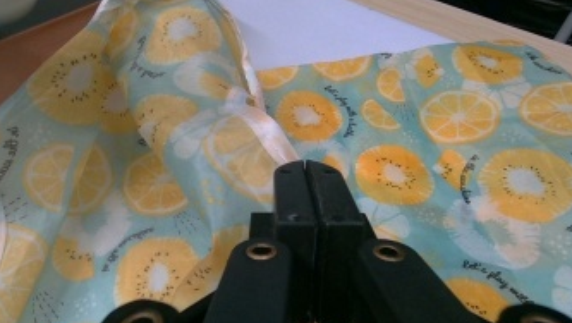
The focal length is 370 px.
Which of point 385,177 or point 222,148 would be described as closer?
point 222,148

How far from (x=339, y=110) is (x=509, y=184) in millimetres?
115

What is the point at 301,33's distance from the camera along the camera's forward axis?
0.35 meters

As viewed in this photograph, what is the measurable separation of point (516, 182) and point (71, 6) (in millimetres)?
293

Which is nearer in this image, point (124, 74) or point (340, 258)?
point (340, 258)

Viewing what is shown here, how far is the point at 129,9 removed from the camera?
0.627 ft

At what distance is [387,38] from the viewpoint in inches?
13.33

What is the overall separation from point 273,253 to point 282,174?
35 mm

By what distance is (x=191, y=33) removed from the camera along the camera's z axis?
19.1 cm

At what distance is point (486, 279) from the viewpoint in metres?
0.19

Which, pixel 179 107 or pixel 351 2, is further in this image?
pixel 351 2

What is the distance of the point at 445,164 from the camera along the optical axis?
0.794 ft

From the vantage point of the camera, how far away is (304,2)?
384 millimetres

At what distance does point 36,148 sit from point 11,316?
0.08 m

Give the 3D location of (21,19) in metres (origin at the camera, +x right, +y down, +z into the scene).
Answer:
(-0.157, -0.084, 0.212)

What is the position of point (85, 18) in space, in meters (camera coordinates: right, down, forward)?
(-0.133, -0.095, 0.240)

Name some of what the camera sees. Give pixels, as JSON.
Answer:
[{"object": "cloth", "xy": [160, 170]}]

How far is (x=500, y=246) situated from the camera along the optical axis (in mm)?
205
